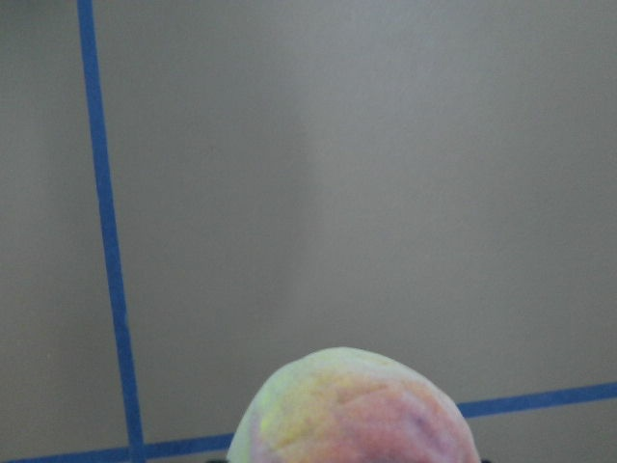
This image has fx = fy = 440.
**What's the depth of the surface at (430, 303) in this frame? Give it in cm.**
28.6 cm

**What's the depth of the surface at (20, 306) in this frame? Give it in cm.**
28.9 cm

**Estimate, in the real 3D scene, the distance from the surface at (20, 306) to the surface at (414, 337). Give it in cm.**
25.6 cm

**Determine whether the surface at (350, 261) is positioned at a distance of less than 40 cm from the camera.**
yes

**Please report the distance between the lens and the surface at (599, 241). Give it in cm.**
28.5 cm

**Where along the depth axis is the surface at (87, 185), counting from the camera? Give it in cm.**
29.0 cm

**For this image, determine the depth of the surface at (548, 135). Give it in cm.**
28.6 cm

